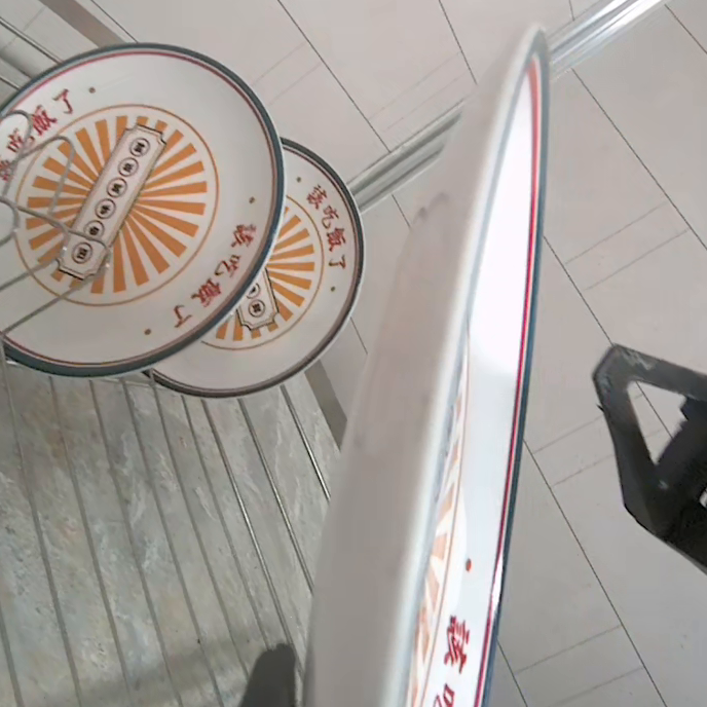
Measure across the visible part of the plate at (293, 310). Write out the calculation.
Physical span ≈ 15.6 cm
Opposite edges: (219, 396), (343, 182)
Apparent span = √((343 − 219)² + (396 − 182)²) = 247 px
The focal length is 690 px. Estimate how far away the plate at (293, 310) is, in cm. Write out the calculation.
Depth = focal length × physical span / apparent span = 690 × 15.6 / 247 = 43.6 cm
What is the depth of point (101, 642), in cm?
33.2
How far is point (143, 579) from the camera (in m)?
0.373
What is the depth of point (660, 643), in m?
0.671
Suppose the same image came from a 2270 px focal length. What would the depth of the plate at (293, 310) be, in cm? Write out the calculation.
Depth = focal length × physical span / apparent span = 2270 × 15.6 / 247 = 143.4 cm
